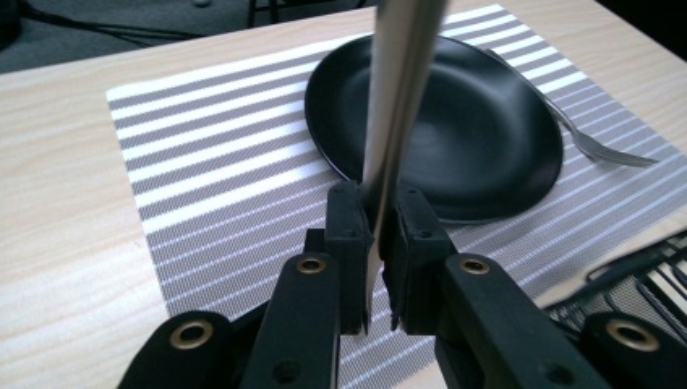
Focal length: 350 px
i need the depth for the spot at pixel (123, 93)
I need it in centimeters.
29.8

Depth reading at the spot at pixel (292, 68)? I need it in centimeters.
33.6

Distance, the spot at pixel (211, 65) to the spot at pixel (491, 154)? I need it in centimeters.
26.4

Estimate how far from the lens the spot at pixel (166, 18) is. I need it in centimeters.
137.6

